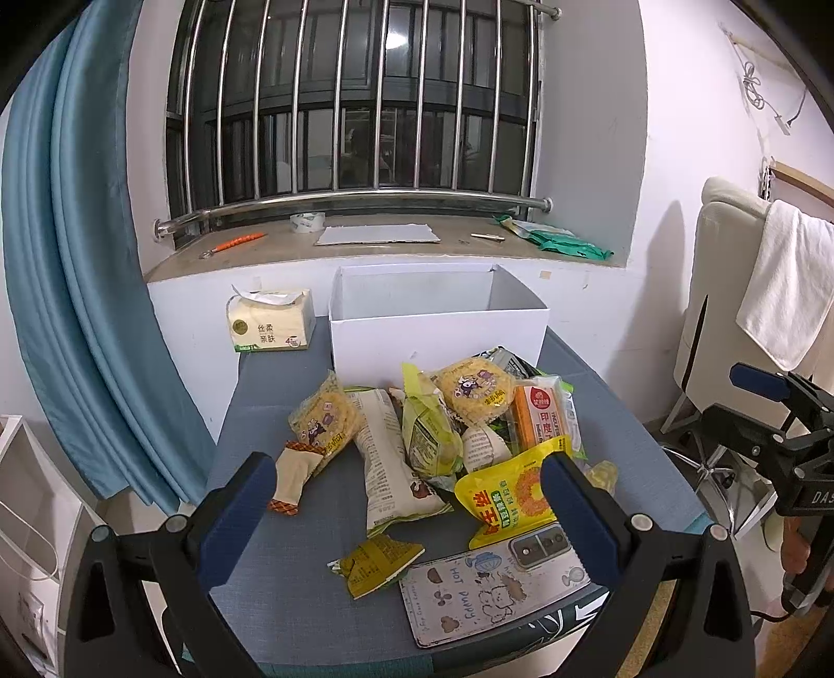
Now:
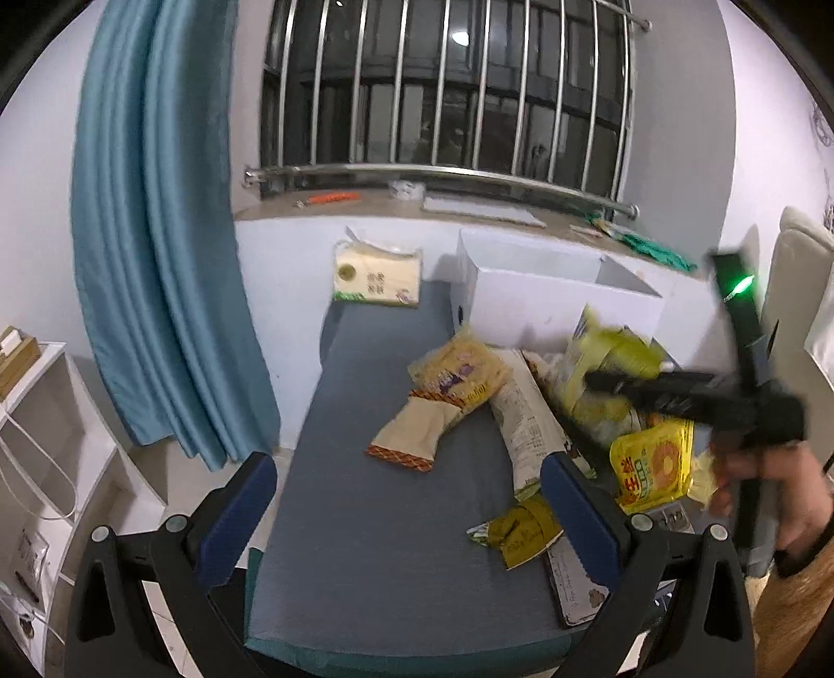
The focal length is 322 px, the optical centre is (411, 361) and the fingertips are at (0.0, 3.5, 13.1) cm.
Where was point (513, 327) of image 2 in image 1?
[381, 366]
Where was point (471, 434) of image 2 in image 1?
[341, 475]
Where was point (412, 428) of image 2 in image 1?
[282, 477]
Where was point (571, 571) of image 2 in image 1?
[421, 599]
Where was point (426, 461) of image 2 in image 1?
[292, 506]
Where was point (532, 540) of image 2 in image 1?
[369, 576]
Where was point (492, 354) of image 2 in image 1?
[351, 402]
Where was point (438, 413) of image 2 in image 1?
[303, 463]
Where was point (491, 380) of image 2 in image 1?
[347, 429]
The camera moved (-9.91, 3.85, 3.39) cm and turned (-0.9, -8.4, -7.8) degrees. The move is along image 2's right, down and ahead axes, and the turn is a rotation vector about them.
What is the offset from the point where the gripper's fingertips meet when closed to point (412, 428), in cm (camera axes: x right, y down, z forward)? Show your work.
Same point in image 1: (282, 477)
Lens distortion: too large to triangulate
Estimated depth ≈ 27.0 cm
Right of the camera = (x - centre x) × depth / focal length = (412 - 411) × 27.0 / 322 = 0.1 cm
Down from the camera = (y - centre y) × depth / focal length = (428 - 361) × 27.0 / 322 = 5.6 cm
Offset = (right, down, depth) - fingertips = (0.1, 5.6, 27.0) - (0.0, 3.5, 13.1) = (0.1, 2.1, 13.9) cm
Between the fingers? no
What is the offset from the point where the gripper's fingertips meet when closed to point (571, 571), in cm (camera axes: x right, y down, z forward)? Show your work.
Same point in image 1: (421, 599)
Lens distortion: too large to triangulate
Estimated depth ≈ 16.8 cm
Right of the camera ≈ 11.2 cm
Down from the camera ≈ 14.7 cm
Offset = (right, down, depth) - fingertips = (11.2, 14.7, 16.8) - (0.0, 3.5, 13.1) = (11.2, 11.2, 3.7) cm
Between the fingers? no
